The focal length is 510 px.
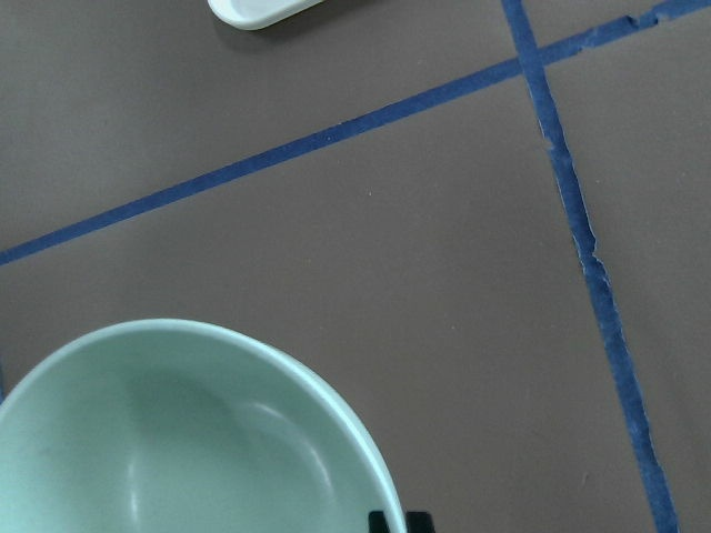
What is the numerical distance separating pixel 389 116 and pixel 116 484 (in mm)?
220

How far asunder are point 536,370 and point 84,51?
36.3 cm

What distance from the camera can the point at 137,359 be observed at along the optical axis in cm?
18.8

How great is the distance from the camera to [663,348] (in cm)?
23.7

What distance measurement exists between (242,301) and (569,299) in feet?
0.60

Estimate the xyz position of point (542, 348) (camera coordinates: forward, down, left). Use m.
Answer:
(0.254, 0.041, -0.092)

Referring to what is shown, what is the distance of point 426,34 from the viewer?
281mm

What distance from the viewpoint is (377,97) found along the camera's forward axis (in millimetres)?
288

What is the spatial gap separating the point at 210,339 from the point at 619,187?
0.20 meters

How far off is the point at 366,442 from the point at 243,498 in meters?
0.06

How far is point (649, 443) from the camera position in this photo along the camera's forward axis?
23.6cm

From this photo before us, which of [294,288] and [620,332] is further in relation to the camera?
[294,288]

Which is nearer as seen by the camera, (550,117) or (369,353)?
(550,117)

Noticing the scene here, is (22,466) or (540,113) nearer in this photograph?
(22,466)

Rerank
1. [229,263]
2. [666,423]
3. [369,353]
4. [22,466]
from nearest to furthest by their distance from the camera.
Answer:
[22,466], [666,423], [369,353], [229,263]

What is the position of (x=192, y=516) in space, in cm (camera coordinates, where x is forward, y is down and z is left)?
(19.9, 9.8, 6.4)

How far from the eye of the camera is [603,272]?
0.25 metres

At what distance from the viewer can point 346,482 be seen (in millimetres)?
185

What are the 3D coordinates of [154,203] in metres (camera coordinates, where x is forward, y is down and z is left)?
(0.335, -0.040, 0.132)

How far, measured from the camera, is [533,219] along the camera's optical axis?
25.8cm

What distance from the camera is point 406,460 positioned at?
0.27 metres

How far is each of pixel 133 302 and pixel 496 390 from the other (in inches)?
9.16

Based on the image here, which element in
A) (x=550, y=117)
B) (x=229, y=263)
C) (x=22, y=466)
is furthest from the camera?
(x=229, y=263)
